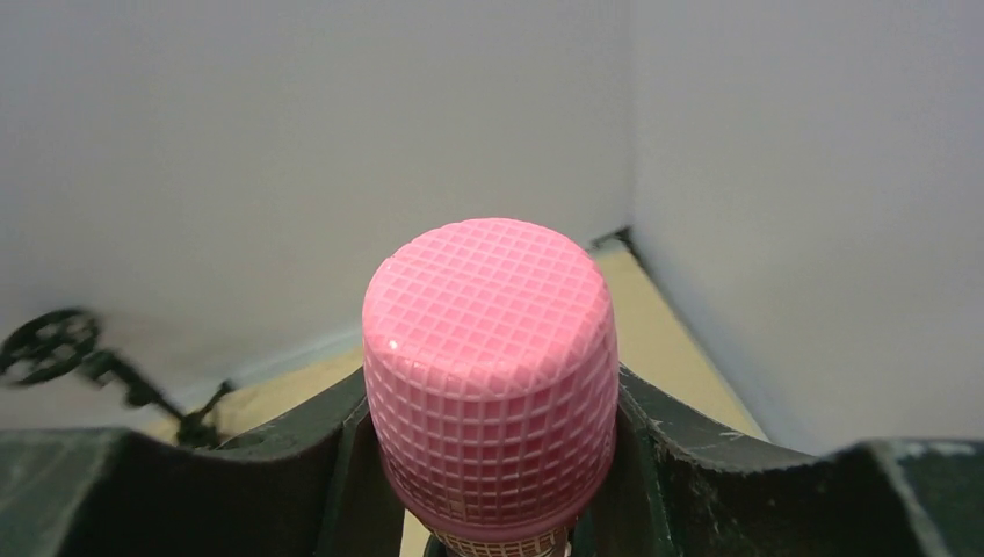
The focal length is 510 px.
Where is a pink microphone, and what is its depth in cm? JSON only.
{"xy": [490, 347], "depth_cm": 7.0}
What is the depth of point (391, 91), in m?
0.490
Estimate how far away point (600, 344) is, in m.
0.074
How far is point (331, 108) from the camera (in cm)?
48.4
